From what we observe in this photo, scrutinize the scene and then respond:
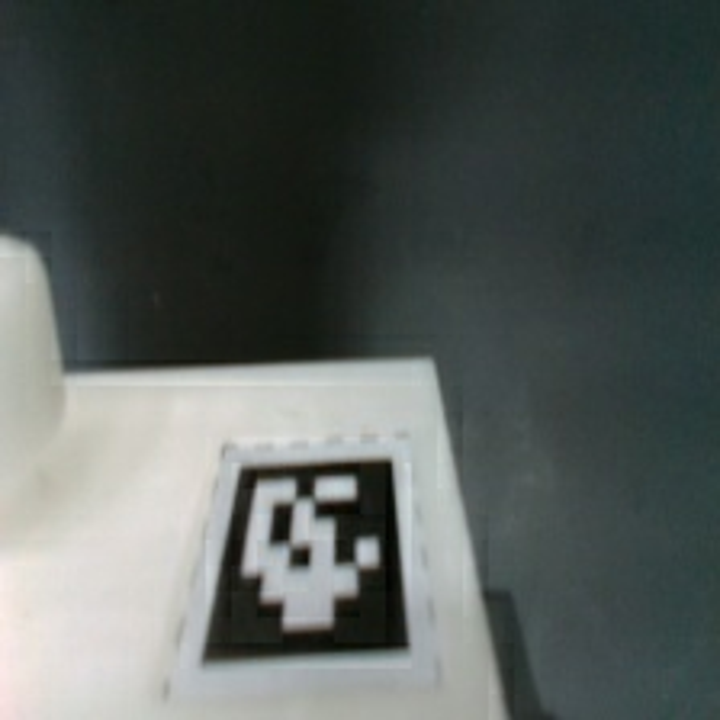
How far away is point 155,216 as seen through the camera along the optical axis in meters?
0.125

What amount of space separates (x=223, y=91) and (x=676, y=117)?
0.109m

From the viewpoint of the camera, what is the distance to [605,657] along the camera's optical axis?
16.2cm

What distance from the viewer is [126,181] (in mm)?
123

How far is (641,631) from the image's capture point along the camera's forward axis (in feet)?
0.527

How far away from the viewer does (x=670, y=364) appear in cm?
13.9

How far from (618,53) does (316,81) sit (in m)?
0.071

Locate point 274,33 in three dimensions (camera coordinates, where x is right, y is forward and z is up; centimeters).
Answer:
(-2.1, 11.6, 4.1)

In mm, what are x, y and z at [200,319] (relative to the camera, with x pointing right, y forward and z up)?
(-43, 132, 5)

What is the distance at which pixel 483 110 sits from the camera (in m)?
0.122

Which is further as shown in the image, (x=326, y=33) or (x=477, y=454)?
(x=477, y=454)

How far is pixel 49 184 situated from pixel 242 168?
4.6 centimetres

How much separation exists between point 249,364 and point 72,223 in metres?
0.046

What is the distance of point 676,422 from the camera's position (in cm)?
14.4

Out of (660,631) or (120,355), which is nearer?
(120,355)

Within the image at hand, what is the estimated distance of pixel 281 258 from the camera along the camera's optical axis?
12.9cm

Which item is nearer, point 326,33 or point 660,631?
point 326,33

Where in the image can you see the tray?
[130,483]
